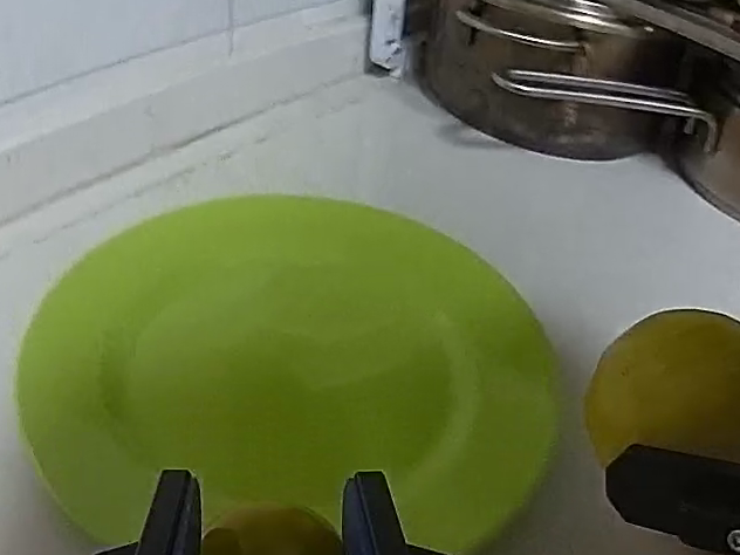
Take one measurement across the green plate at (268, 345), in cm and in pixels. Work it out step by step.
Physical span ≈ 22.2 cm
Edge pixels: (18, 362), (555, 382)
Span in the image = √((555 - 18)² + (382 - 362)²) = 537 px
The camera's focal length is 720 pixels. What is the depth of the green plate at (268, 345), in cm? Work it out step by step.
Depth = focal length × physical span / span in the image = 720 × 22.2 / 537 = 29.8 cm
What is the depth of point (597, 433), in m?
0.162
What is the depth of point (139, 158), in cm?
44.0
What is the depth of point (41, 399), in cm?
27.1
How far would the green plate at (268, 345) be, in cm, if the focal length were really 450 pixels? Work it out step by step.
Depth = focal length × physical span / span in the image = 450 × 22.2 / 537 = 18.6 cm
